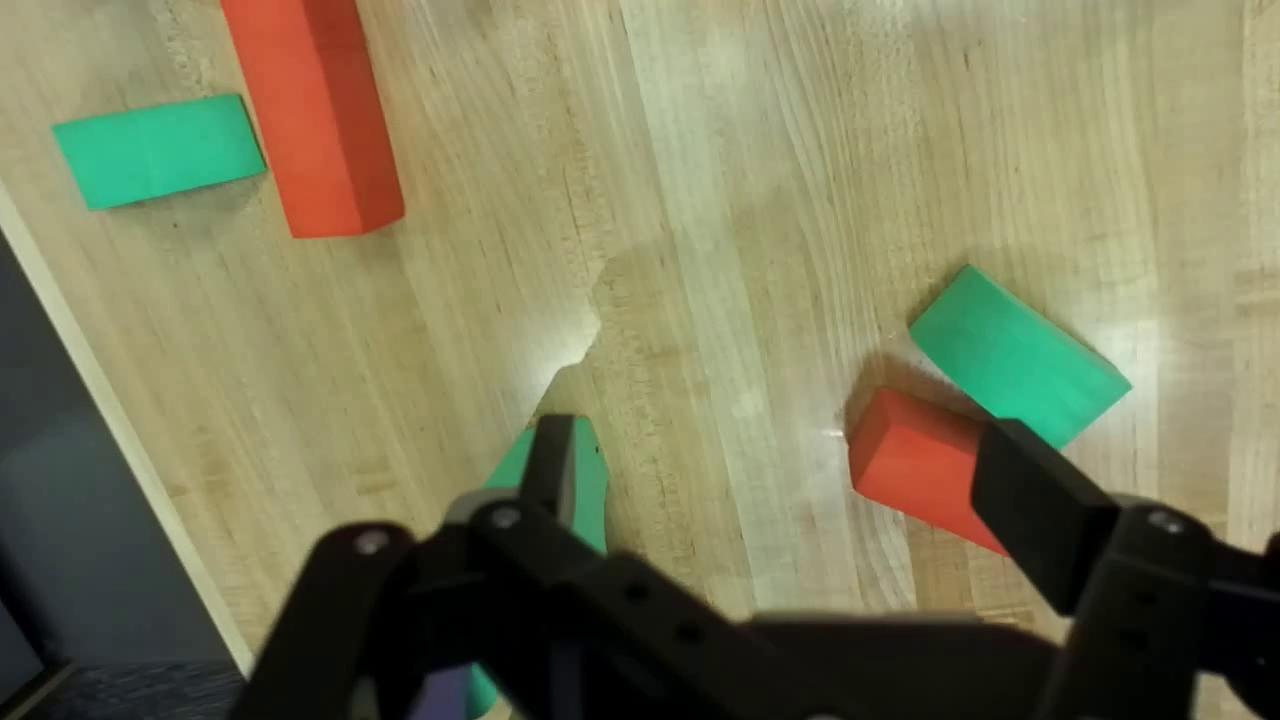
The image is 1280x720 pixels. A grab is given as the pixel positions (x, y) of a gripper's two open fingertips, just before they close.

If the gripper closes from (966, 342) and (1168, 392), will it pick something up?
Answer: No

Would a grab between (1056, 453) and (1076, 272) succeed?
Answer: Yes

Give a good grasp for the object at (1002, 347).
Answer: [[962, 403], [1070, 298]]

